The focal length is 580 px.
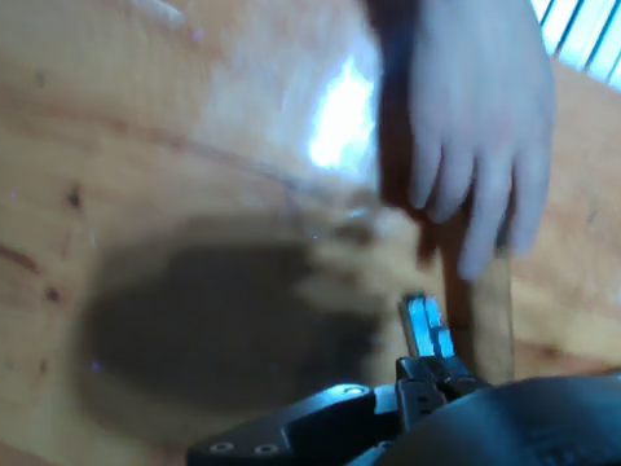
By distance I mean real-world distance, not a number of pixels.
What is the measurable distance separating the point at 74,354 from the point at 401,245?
269 mm

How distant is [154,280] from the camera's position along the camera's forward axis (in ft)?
1.496

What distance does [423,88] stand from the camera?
34.7cm

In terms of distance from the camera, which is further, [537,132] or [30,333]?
[30,333]

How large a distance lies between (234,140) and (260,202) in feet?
0.167

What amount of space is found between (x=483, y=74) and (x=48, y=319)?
0.360 meters

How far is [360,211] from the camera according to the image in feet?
1.496

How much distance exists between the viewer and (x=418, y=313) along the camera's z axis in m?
0.443

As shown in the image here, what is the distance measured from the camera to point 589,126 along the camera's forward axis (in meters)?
0.454

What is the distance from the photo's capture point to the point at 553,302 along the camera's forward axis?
472 mm

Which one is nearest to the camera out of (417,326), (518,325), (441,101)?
(441,101)

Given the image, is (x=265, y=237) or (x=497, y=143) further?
(x=265, y=237)

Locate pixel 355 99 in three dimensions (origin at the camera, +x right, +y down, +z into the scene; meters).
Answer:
(0.034, -0.102, 0.444)

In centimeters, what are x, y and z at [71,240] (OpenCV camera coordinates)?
(-18.1, 0.5, 45.0)

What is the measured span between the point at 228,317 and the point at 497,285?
20.9 cm

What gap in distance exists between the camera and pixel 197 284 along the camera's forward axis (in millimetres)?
458

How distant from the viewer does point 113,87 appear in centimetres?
43.6

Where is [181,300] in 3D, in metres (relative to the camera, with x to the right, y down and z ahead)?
(-0.101, 0.053, 0.459)

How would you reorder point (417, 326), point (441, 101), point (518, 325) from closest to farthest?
point (441, 101)
point (417, 326)
point (518, 325)

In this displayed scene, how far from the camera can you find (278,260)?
1.504 feet

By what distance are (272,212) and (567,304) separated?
25.0 centimetres

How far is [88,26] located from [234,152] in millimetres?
137

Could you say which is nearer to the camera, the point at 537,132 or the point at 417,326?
the point at 537,132
